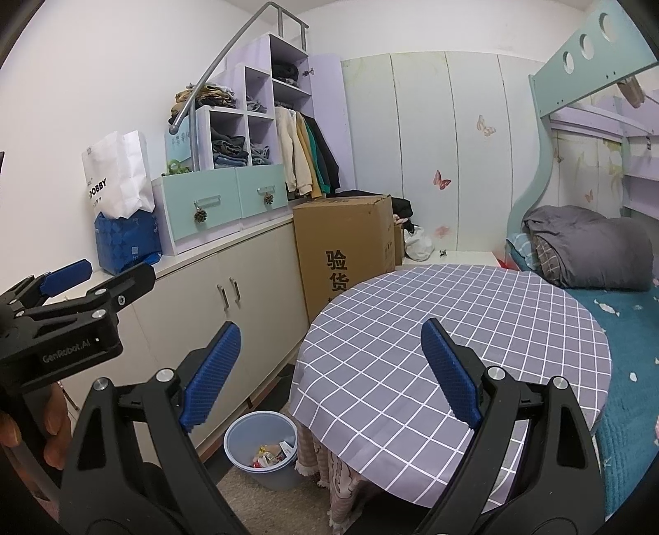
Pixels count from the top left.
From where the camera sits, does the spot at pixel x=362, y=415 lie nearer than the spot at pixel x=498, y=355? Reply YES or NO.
YES

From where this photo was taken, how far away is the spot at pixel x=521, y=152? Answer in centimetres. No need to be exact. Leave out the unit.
125

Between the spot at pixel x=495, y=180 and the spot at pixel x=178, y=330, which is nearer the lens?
spot at pixel x=178, y=330

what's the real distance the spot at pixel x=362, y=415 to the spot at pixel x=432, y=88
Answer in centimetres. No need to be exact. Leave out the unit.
185

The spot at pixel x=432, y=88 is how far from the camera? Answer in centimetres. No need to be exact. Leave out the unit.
137

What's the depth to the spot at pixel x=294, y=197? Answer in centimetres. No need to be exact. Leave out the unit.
146

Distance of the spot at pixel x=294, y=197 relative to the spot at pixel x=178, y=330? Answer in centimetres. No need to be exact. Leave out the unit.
100

